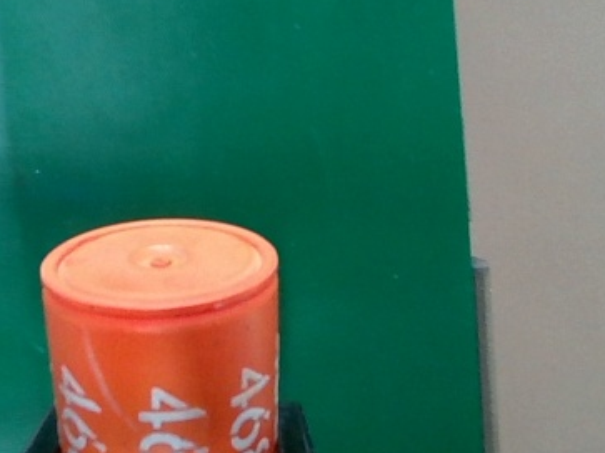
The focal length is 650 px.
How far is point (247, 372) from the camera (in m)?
0.116
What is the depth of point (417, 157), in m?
0.189
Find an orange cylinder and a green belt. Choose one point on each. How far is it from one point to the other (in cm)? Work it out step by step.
Orange cylinder: pixel (159, 412), depth ≈ 11.1 cm
Green belt: pixel (179, 37), depth ≈ 17.9 cm
Difference across the image ≈ 8.1 cm
Depth difference = 17.9 - 11.1 = 6.8 cm
Total distance = sqrt(difference across the image^2 + depth difference^2) = sqrt(8.1^2 + 6.8^2) = 10.6 cm
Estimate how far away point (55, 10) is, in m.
0.174
